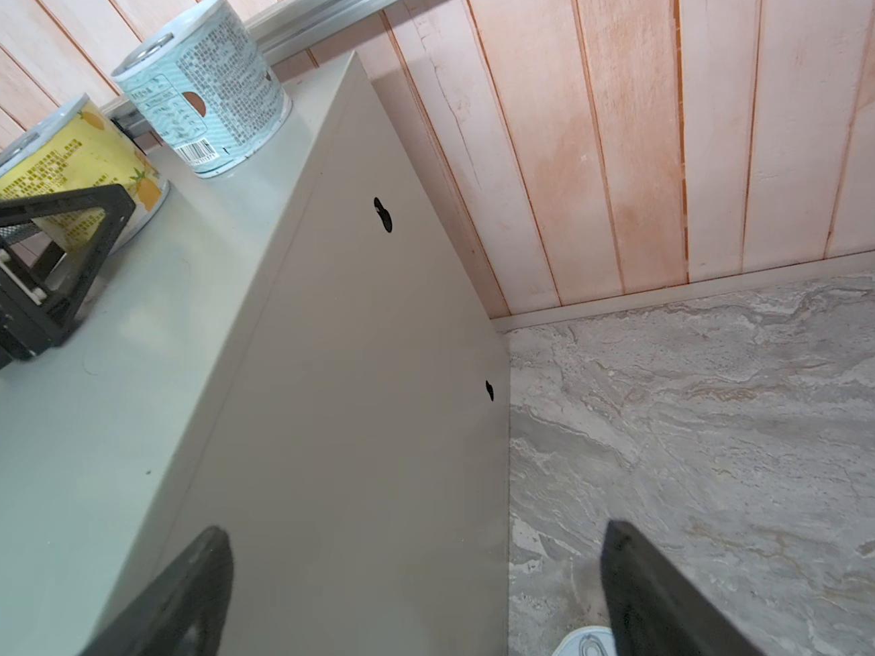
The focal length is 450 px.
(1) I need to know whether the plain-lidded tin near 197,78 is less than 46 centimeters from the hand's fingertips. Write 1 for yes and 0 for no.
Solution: 1
